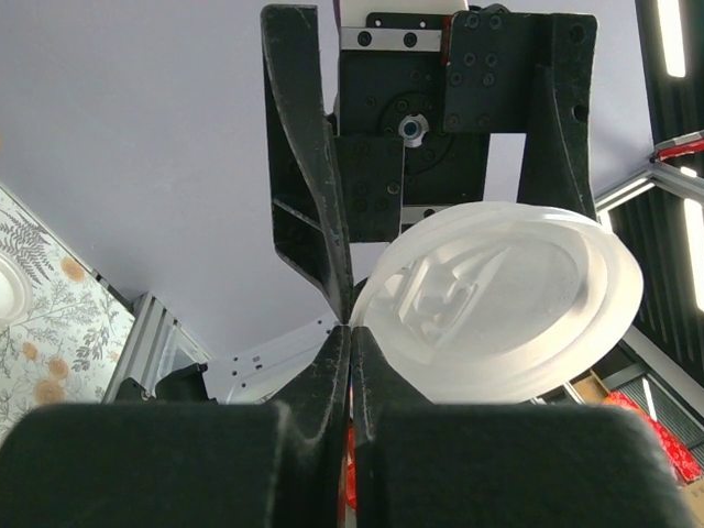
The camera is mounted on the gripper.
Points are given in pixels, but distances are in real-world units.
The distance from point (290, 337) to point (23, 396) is 29.3 cm.
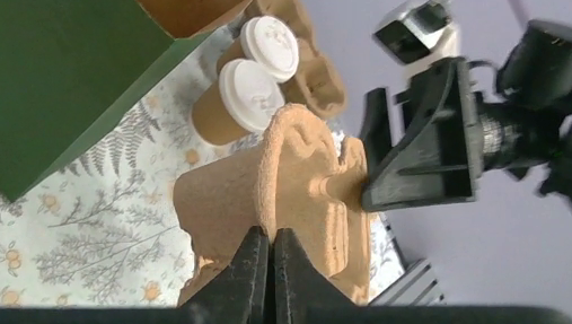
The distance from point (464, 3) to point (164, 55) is 62.9 cm.
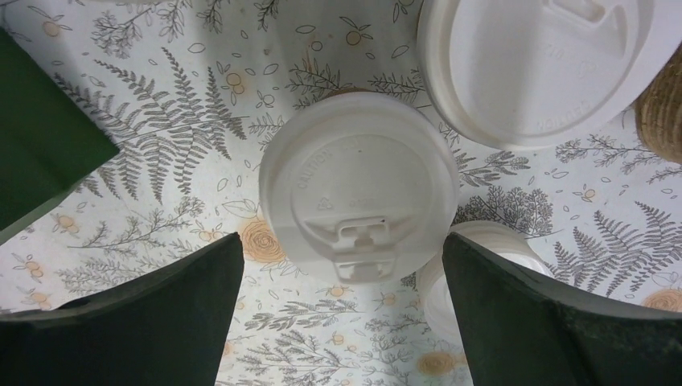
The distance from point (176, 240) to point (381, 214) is 19.6 cm.
